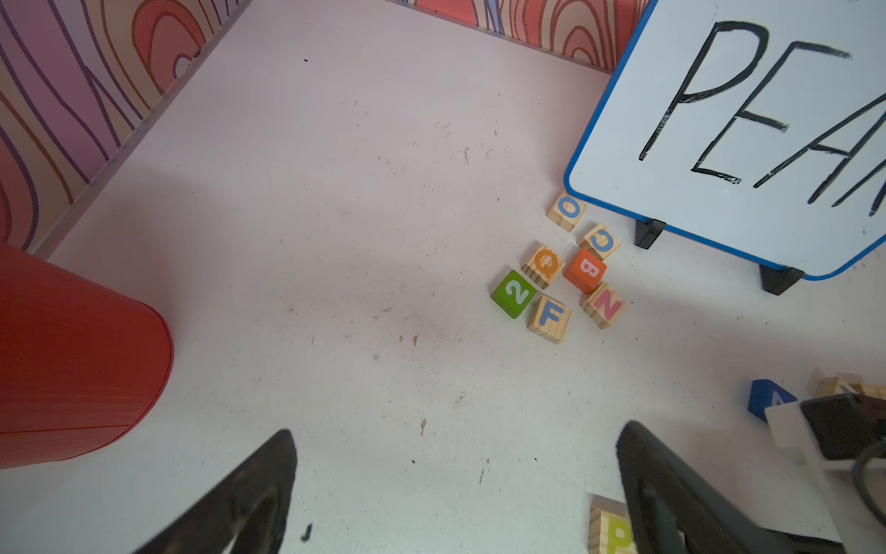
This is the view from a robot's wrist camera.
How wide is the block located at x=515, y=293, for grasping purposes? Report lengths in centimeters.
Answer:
3.0 centimeters.
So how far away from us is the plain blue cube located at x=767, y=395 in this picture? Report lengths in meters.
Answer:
0.282 meters.
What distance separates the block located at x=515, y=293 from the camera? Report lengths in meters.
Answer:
0.281 meters.
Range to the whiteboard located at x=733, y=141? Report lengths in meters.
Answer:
0.273 meters.
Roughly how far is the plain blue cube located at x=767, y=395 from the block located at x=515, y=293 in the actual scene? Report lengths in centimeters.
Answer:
24.6 centimeters.
